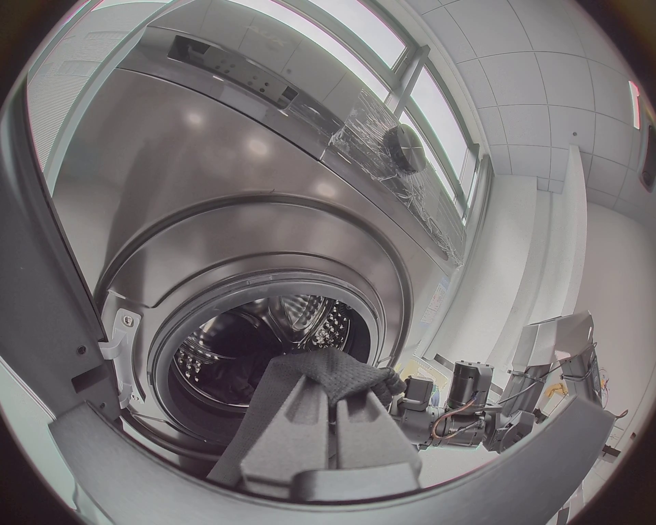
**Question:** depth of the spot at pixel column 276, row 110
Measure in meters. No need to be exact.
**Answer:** 0.11 meters.

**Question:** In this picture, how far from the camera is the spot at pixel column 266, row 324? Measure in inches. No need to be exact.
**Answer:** 19 inches.

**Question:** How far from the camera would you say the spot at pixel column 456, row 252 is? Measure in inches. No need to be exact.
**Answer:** 12 inches.

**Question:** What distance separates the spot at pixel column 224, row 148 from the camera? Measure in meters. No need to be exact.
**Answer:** 0.10 meters.

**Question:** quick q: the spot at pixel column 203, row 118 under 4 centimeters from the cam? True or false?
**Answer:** False.

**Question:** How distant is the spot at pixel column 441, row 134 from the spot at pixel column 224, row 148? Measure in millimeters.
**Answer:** 2102 millimeters.

